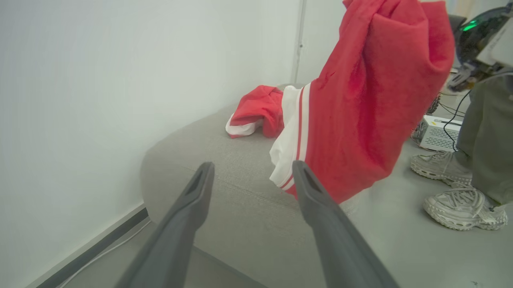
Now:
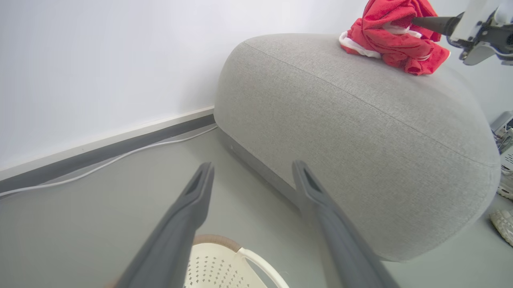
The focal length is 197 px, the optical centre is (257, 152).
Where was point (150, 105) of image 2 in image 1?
[85, 223]
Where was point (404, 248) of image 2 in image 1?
out of view
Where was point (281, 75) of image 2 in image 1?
[180, 177]
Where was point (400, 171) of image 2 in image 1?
[281, 237]
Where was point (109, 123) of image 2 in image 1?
[47, 255]
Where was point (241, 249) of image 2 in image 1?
out of view
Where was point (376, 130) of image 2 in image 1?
[254, 209]
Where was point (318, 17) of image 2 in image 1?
[225, 88]
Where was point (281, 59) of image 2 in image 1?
[178, 163]
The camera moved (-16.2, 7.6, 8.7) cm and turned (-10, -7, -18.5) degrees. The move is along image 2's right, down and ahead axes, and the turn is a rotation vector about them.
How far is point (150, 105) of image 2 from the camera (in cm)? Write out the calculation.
Match in image 1: (85, 223)
Lens distortion: too large to triangulate
Depth ≈ 52.3 cm
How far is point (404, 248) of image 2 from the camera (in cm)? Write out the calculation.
Match in image 1: out of view, so can't triangulate
Depth ≈ 31.4 cm
